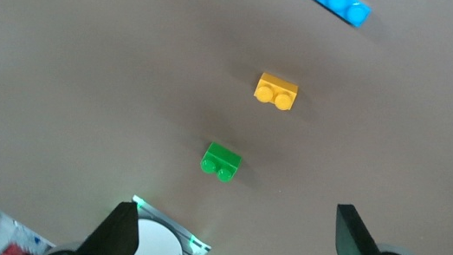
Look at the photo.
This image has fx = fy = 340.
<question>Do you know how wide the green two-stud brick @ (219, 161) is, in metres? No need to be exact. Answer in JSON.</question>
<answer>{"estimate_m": 0.06}</answer>
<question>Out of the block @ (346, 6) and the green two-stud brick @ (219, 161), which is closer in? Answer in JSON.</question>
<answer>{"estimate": "block"}</answer>
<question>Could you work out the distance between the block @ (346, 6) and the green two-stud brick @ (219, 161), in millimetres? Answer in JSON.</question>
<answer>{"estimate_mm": 330}</answer>
